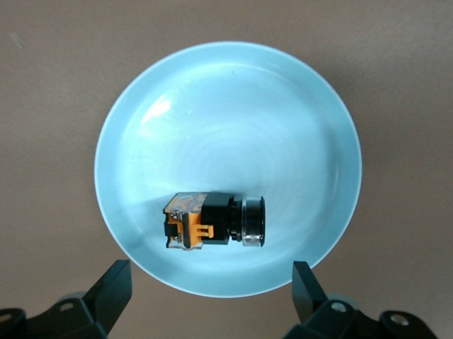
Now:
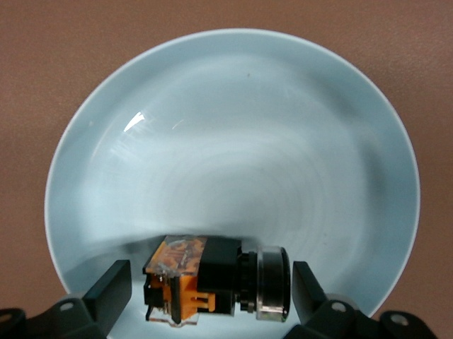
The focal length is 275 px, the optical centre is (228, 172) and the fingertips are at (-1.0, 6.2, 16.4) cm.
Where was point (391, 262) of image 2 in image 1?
[345, 209]
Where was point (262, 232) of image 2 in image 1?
[249, 190]
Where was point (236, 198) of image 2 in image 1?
[228, 163]
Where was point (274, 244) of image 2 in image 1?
[256, 195]
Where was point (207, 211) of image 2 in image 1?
[207, 174]
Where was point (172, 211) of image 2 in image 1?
[182, 175]
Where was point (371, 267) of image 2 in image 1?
[331, 214]
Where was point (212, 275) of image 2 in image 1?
[210, 213]
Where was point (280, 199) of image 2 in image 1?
[261, 164]
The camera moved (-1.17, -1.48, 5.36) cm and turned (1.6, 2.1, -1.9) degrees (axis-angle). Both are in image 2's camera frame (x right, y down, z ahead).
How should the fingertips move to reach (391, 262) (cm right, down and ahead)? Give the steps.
Match in image 1: (345, 209)
Lens distortion: small
Without the rotation = (345, 209) rotated by (-1.6, -2.1, 1.9) degrees = (332, 220)
Shift in x = 332 - 391 = -59 px
Pixels from centre = 332 - 228 = 104 px
Depth = (focal length * move right - pixels from centre * move ahead) / shift = (275 * (-1.17) - 104 * 5.36) / (-59) = (-321.75 - 557.44) / (-59) = -879.19 / (-59) = 14.9 cm
Right of the camera = (x - centre x) * depth / focal length = (391 - 228) * 14.9 / 275 = 8.8 cm
Down from the camera = (y - centre y) * depth / focal length = (262 - 172) * 14.9 / 275 = 4.9 cm
From the fingertips = (right, down, depth) - fingertips = (8.8, 4.9, 14.9) - (-1.0, 6.2, 16.4) = (9.8, -1.3, -1.5) cm
Between the fingers? no
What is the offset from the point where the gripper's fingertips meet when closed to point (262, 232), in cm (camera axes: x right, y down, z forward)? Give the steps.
Match in image 1: (249, 190)
Lens distortion: small
Without the rotation = (249, 190) rotated by (-1.6, -2.1, 1.9) degrees = (238, 198)
Shift in y = 198 - 232 = -34 px
Pixels from centre = 198 - 172 = 26 px
Depth = (focal length * move down - pixels from centre * move ahead) / shift = (275 * (-1.48) - 26 * 5.36) / (-34) = (-407 - 139.36) / (-34) = -546.36 / (-34) = 16.1 cm
Right of the camera = (x - centre x) * depth / focal length = (262 - 228) * 16.1 / 275 = 2.0 cm
Down from the camera = (y - centre y) * depth / focal length = (232 - 172) * 16.1 / 275 = 3.5 cm
From the fingertips = (right, down, depth) - fingertips = (2.0, 3.5, 16.1) - (-1.0, 6.2, 16.4) = (3.0, -2.7, -0.3) cm
Between the fingers? no
